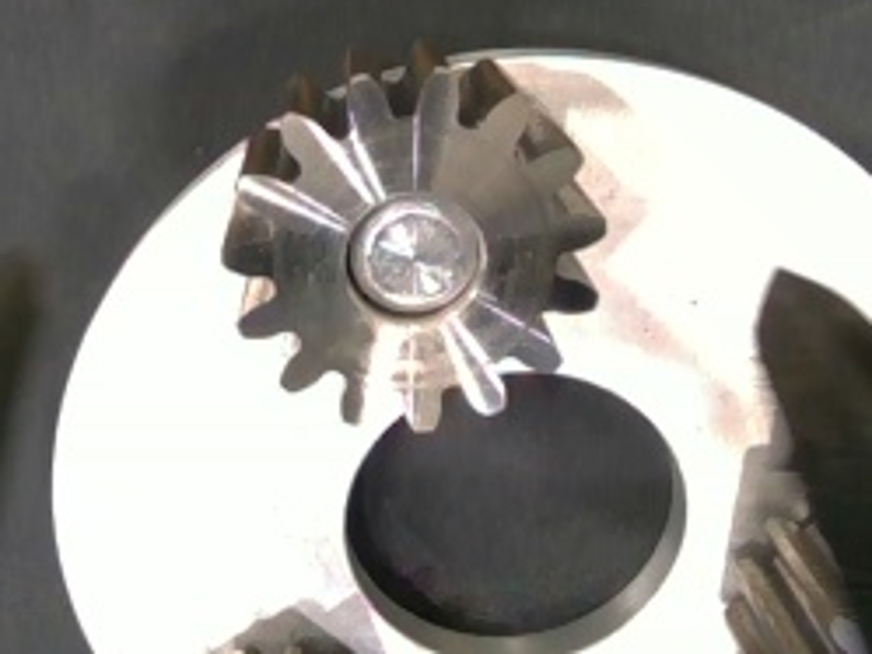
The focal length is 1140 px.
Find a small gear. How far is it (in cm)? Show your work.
Position in the image: (414, 218)
Endpoints: (237, 204), (584, 274)
Apparent size = sqrt((584 - 237)^2 + (274 - 204)^2) = 354 px
Actual size ≈ 3.8 cm
Distance = focal length * actual size / apparent size = 1140 * 3.8 / 354 = 12.2 cm
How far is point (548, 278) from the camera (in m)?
0.116
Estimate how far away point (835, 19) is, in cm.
14.8
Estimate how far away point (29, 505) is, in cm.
17.7
